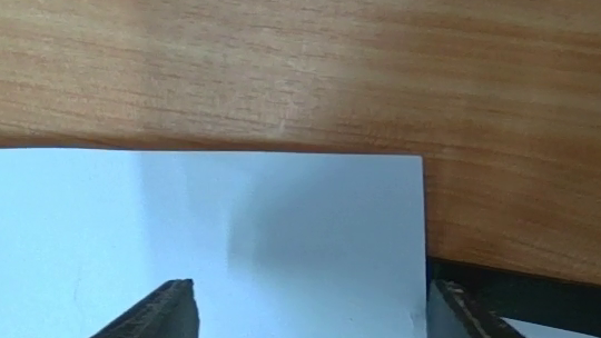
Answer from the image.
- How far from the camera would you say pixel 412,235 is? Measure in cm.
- 14.8 centimeters
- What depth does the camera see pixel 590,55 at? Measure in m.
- 0.123 meters
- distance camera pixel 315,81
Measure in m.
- 0.142 meters
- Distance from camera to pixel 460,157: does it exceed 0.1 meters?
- yes
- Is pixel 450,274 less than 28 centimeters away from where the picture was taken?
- yes
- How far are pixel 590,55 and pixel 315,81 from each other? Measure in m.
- 0.050 meters
